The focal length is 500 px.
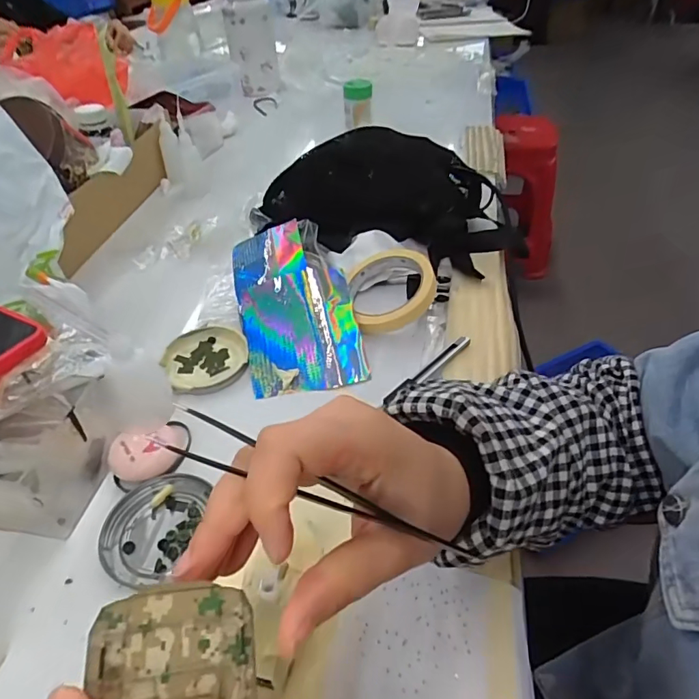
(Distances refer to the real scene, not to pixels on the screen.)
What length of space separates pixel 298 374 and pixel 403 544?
10.04 inches

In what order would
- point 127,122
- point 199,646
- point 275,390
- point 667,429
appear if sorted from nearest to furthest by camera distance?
point 199,646
point 667,429
point 275,390
point 127,122

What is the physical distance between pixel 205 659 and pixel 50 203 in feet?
1.495

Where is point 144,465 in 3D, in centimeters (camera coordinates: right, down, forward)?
(-14.8, 8.4, 35.8)

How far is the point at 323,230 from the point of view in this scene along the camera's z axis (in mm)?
574

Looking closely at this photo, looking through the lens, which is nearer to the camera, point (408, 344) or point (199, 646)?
point (199, 646)

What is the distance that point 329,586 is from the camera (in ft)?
0.578

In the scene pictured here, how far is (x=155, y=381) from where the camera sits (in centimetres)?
39.1

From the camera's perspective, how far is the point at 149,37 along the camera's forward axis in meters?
1.546

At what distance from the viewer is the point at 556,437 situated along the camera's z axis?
0.897ft

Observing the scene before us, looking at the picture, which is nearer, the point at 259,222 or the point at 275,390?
the point at 275,390

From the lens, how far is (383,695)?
0.873 feet

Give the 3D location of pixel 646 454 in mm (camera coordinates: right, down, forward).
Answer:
(197, 70, 329)

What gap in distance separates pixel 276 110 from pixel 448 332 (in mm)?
785

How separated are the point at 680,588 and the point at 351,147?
1.801 ft

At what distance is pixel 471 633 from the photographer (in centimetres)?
28.7

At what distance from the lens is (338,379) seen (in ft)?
1.429

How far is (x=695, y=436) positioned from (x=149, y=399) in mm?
376

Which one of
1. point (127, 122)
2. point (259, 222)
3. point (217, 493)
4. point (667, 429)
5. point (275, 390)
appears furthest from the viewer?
point (127, 122)

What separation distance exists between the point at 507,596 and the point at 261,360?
0.265m

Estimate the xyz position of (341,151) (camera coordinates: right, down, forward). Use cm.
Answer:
(-1.0, -25.1, 62.7)

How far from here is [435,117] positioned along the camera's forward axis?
3.611 feet

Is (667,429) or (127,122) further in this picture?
(127,122)
